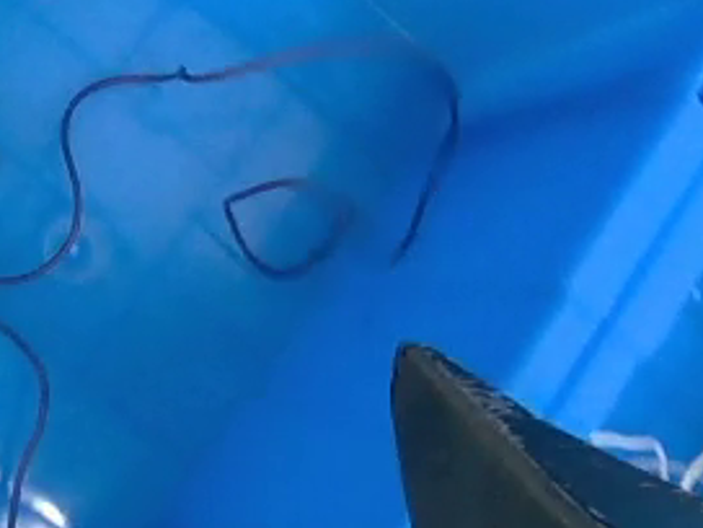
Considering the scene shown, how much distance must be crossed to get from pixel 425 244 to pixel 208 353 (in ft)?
0.219

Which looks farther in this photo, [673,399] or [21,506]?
[673,399]

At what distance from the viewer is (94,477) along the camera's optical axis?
0.262 m

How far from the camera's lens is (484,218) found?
23.8 centimetres

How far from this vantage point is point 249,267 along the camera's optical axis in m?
0.280

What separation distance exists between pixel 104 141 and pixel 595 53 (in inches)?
4.92

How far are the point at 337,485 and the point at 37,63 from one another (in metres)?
0.138

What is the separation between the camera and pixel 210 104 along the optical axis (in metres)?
0.278

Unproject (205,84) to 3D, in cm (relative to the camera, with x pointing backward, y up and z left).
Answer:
(-27.8, 5.0, 4.1)

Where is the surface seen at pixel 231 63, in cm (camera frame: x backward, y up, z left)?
(-28.1, 5.6, 3.4)

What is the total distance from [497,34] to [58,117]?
11.8 cm

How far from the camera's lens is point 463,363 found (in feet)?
0.659

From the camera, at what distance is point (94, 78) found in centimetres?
26.6

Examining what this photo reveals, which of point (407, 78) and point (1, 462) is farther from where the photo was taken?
point (407, 78)

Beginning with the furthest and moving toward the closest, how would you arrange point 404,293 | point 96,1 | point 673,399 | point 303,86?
point 673,399 → point 303,86 → point 96,1 → point 404,293

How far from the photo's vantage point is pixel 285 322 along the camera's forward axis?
11.14 inches

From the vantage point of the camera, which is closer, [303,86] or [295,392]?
[295,392]

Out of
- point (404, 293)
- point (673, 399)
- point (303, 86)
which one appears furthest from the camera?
point (673, 399)

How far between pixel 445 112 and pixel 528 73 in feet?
0.117

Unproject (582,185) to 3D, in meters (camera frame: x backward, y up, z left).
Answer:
(-0.211, 0.016, -0.045)

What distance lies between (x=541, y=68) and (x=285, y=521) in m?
0.131

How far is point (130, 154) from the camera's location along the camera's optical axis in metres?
0.269

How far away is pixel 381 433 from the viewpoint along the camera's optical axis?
207mm
